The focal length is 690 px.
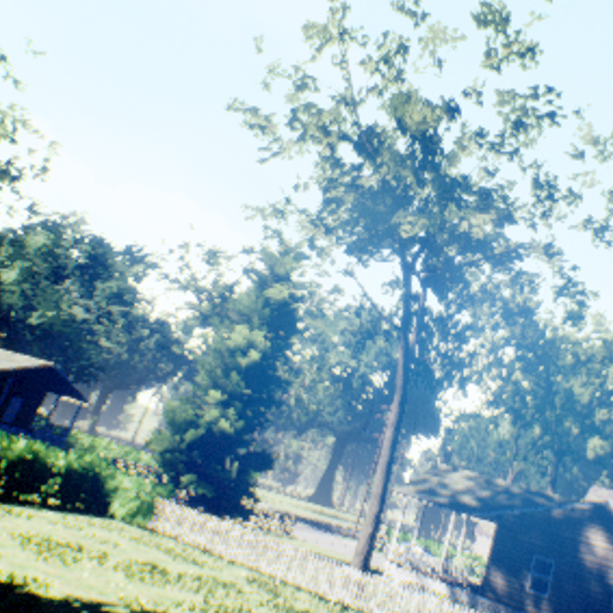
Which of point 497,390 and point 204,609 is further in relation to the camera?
point 497,390

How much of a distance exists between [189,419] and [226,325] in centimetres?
534

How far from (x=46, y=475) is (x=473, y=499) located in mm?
19624

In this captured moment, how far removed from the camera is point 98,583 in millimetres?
19565

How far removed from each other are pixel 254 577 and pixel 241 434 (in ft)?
39.3

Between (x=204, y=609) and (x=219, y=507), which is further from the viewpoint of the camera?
(x=219, y=507)

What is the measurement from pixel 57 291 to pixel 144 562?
6254 centimetres

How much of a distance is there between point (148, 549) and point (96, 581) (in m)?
7.63

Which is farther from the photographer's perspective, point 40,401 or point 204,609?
point 40,401

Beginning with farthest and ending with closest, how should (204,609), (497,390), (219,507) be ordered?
(497,390)
(219,507)
(204,609)

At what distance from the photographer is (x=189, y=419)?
3871cm

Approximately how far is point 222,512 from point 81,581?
19025 millimetres

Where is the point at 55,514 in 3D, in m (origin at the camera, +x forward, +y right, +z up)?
(29.26, -9.14, -7.73)

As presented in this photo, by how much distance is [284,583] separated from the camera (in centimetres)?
2773

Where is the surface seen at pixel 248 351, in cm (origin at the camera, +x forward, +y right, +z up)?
(3924, -278, -230)

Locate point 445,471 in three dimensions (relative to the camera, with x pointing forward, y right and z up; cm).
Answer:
(3969, 823, -928)

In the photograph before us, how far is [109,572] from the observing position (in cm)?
2125

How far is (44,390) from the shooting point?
70640mm

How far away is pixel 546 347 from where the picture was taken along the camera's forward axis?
52507mm

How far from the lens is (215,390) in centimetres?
3812

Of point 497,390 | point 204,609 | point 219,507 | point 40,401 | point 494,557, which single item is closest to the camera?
point 204,609

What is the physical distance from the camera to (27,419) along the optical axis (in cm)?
6976

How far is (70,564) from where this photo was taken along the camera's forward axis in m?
20.9
